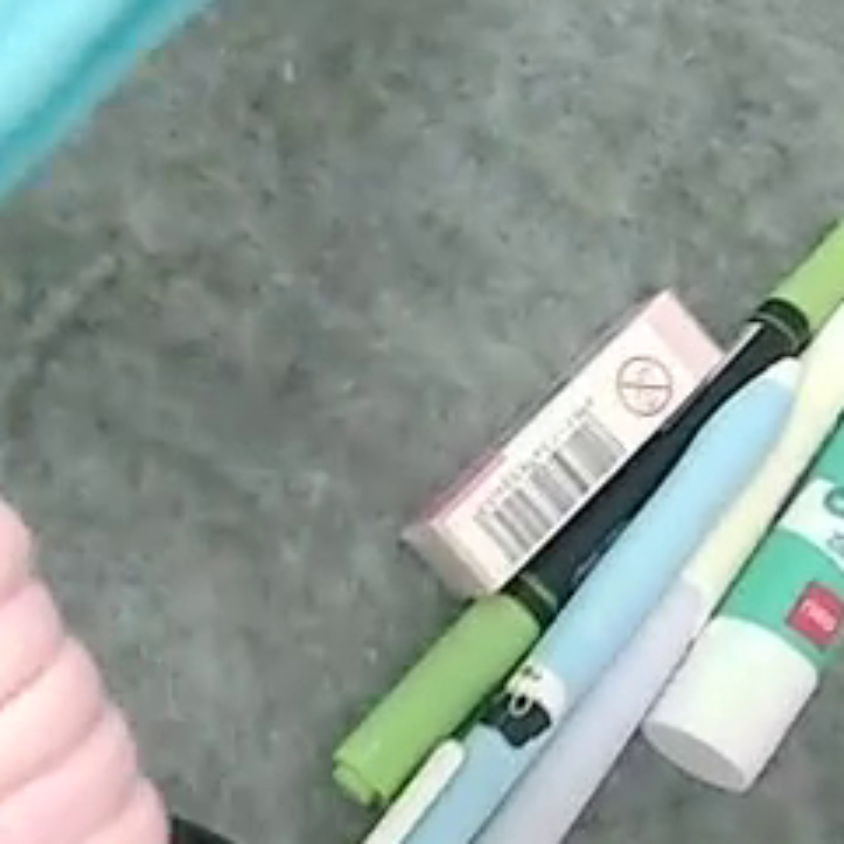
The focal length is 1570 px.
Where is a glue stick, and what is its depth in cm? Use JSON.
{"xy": [744, 681], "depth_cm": 25.8}
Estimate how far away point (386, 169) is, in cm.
27.6
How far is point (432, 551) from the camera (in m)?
0.260
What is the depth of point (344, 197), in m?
0.273
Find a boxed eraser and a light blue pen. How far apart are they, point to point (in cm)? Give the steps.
Boxed eraser: at (509, 502), depth: about 25.7 cm
Light blue pen: at (604, 611), depth: about 25.9 cm
Difference across the image: about 2.4 cm
Depth difference = 25.9 - 25.7 = 0.2 cm
Total distance = sqrt(difference across the image^2 + depth difference^2) = sqrt(2.4^2 + 0.2^2) = 2.4 cm
